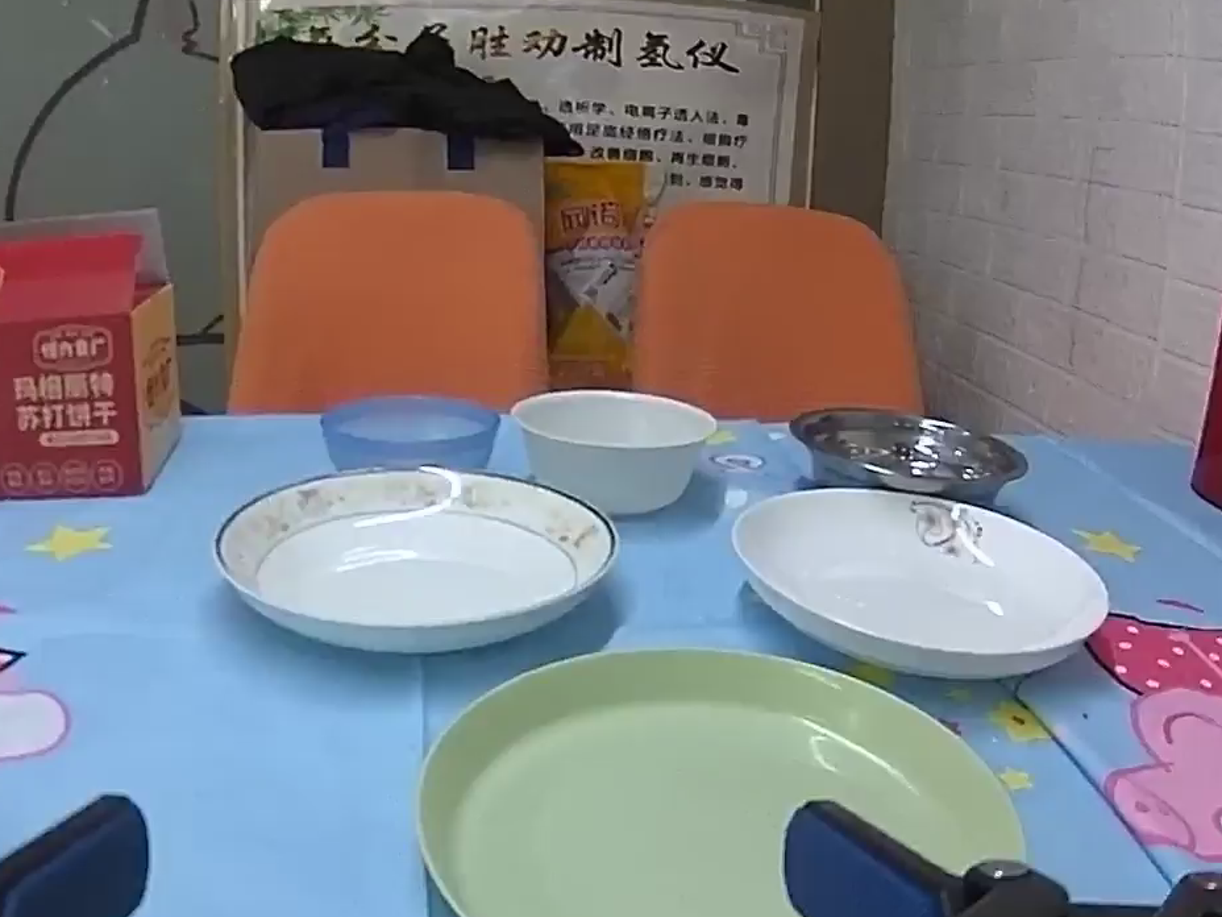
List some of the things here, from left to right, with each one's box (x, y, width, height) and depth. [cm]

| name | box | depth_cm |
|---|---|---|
| white plate | [215, 468, 401, 185] | 45.9 |
| orange chair | [229, 192, 317, 222] | 106.9 |
| black cloth | [230, 32, 352, 125] | 124.8 |
| blue bowl | [321, 397, 178, 73] | 57.7 |
| white bowl | [512, 390, 206, 125] | 48.7 |
| yellow snack bag | [545, 159, 102, 230] | 141.0 |
| orange chair | [633, 202, 289, 218] | 109.8 |
| white plate | [733, 489, 376, 190] | 44.3 |
| stainless steel bowl | [790, 410, 238, 96] | 56.2 |

